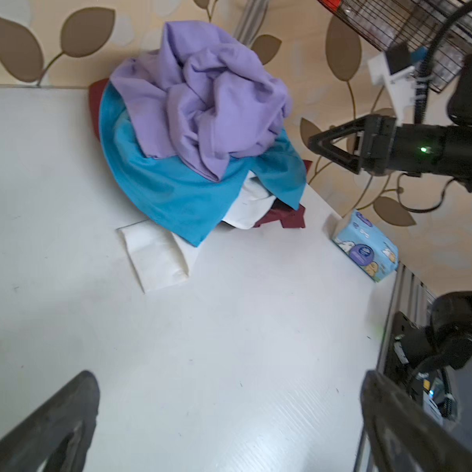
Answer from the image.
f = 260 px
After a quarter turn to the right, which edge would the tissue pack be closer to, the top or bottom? bottom
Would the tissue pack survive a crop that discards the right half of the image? no
